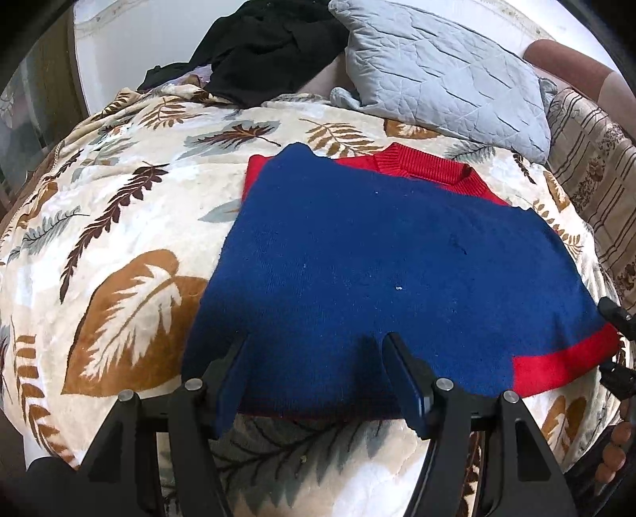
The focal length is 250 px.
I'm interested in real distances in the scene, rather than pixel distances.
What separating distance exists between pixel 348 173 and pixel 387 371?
0.608 ft

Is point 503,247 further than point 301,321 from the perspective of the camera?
Yes

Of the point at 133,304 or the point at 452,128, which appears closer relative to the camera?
the point at 133,304

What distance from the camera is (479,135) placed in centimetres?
36.1

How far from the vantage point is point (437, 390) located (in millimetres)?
70

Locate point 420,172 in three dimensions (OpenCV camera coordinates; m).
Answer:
(0.130, -0.126, 0.268)

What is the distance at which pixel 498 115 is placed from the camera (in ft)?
1.074

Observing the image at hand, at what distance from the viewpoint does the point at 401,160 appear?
0.262 meters

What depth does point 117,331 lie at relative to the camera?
0.127 meters

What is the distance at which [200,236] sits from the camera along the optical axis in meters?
0.188

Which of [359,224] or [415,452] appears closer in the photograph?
[415,452]

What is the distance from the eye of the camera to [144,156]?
26.7cm

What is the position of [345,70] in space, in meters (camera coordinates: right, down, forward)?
(0.064, -0.450, 0.401)

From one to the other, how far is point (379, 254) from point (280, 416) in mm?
119

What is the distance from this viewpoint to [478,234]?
0.591 feet

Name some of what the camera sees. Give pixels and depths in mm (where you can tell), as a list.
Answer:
- leaf-patterned blanket (119,222): 189 mm
- grey quilted pillow (437,71)

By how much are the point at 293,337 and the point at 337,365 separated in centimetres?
2.8

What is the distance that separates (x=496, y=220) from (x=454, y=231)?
75 mm
